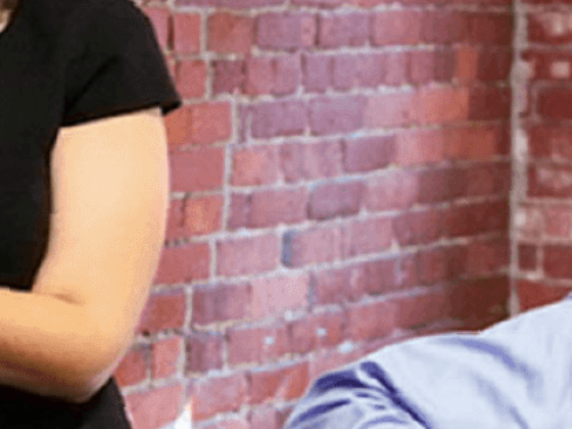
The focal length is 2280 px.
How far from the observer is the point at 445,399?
8.26 feet

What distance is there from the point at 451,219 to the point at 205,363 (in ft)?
1.15

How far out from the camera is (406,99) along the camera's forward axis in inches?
110

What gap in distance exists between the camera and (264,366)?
2767mm

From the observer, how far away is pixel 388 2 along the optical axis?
2.78 metres

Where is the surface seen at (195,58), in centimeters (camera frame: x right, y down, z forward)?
(-11, -18, 267)

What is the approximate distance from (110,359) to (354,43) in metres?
0.49

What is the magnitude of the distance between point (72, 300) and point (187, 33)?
34 centimetres

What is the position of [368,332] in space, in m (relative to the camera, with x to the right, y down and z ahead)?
(0.10, 0.14, 2.77)

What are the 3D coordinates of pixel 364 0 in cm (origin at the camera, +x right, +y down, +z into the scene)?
(9, -26, 277)

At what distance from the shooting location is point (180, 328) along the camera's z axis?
107 inches

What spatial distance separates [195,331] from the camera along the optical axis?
2.73 metres

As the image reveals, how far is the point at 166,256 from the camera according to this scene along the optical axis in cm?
267

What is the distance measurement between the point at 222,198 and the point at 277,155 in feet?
0.30

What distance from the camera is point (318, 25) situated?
9.01 feet

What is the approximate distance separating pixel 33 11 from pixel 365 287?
1.75 feet

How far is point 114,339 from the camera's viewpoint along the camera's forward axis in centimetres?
262

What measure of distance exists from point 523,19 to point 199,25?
1.35 feet
